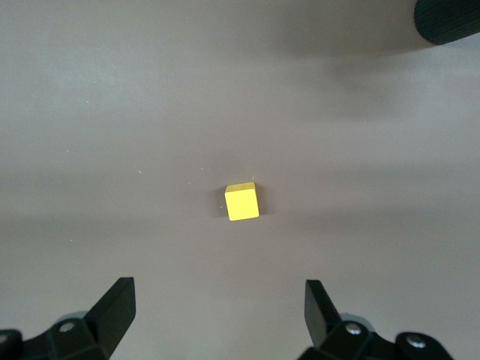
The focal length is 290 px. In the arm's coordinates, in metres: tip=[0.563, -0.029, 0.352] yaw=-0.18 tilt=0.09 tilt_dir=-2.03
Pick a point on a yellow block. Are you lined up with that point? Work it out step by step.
Yellow block: at (241, 195)
Spot straight below the gripper: (238, 174)
Gap right in the picture ≈ 0.004 m
Gap up in the picture ≈ -0.025 m
Picture right, in the arm's axes = (cos(yaw), sin(yaw)) = (cos(-0.18), sin(-0.18)) = (0.984, -0.179)
Picture up, in the arm's axes = (-sin(yaw), cos(yaw)) = (0.179, 0.984)
Move = gap right × picture right + gap up × picture up = 0.004 × (0.984, -0.179) + (-0.025) × (0.179, 0.984) = (-0.001, -0.025) m
Goal = tip + move = (0.563, -0.029) + (-0.001, -0.025) = (0.562, -0.054) m
Length of the move = √((-0.001)² + (-0.025)²) = 0.025 m
Lined up (within 0.02 m)? 0.025 ≥ 0.02, so no
